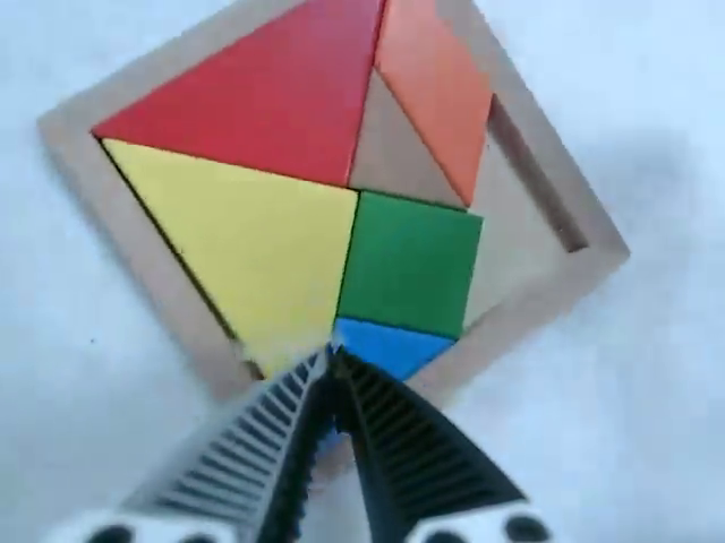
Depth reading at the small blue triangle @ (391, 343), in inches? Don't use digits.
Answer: five inches
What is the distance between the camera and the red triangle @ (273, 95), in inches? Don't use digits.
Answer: five inches
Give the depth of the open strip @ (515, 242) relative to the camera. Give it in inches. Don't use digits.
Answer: six inches
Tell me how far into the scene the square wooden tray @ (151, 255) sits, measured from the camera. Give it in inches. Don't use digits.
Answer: five inches
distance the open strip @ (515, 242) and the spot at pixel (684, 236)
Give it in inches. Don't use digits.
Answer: two inches
